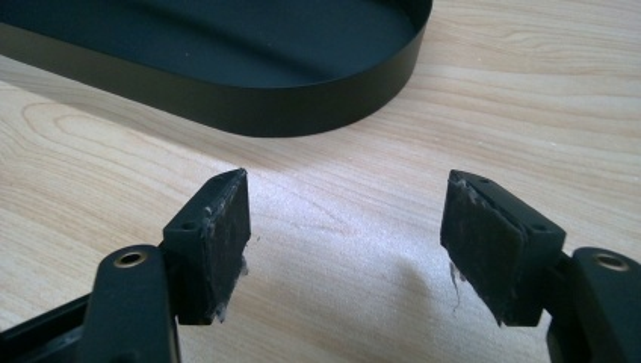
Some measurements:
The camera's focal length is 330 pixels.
Input: distance from camera to the spot at (588, 209) in centimetres? Reply in plain English.
Output: Approximately 13.0 centimeters.
Input: distance from camera to the spot at (284, 135) in centimetres? Reply in plain English.
Output: Approximately 15.0 centimeters.
Input: distance from camera to the spot at (32, 102) in centimetres? Reply in plain English.
Output: Approximately 16.7 centimeters.
Input: distance from camera to the spot at (613, 70) in centimetres? Reply in plain English.
Output: Approximately 17.6 centimeters.
Input: distance from camera to the spot at (434, 135) in centimetres? Reply in plain English.
Output: Approximately 15.2 centimeters.
Input: distance from camera to the spot at (251, 70) in centimetres? Reply in plain English.
Output: Approximately 17.9 centimeters.
Input: Find the distance between the spot at (451, 82) and the camera. Measure in centimetres. Reply in plain English.
Output: Maybe 17.1 centimeters.
